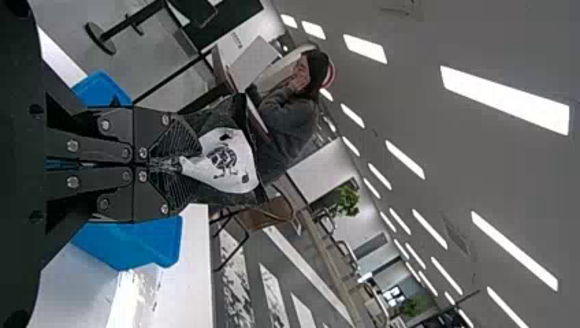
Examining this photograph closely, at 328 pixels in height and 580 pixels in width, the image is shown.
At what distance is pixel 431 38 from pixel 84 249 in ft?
10.88

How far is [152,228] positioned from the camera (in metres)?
0.47

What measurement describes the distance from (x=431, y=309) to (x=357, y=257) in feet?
6.39

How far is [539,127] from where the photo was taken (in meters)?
2.36

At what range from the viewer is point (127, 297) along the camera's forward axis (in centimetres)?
39.3

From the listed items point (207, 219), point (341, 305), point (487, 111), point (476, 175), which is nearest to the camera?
point (207, 219)

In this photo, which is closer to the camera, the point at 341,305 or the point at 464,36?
the point at 464,36

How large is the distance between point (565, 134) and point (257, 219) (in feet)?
7.24

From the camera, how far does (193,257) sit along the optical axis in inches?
23.76

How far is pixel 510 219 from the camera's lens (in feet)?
10.96

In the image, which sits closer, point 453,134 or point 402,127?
point 453,134

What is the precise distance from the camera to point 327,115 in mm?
8176

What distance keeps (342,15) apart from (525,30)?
112.93 inches

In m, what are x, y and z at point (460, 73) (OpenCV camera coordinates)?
(1.528, -0.827, 2.712)

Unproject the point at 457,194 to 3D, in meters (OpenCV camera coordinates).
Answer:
(2.329, 0.456, 4.210)

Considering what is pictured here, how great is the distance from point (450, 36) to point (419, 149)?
215.8cm

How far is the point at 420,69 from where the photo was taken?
338.7 centimetres

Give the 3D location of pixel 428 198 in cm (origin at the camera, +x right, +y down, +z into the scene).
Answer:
(237.3, 63.6, 521.6)

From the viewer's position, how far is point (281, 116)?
1667 millimetres

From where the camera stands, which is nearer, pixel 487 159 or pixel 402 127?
pixel 487 159

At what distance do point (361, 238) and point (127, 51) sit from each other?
6.61 metres

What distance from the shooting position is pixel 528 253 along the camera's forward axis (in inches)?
131.60

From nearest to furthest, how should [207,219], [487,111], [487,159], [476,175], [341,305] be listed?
[207,219] < [487,111] < [487,159] < [476,175] < [341,305]
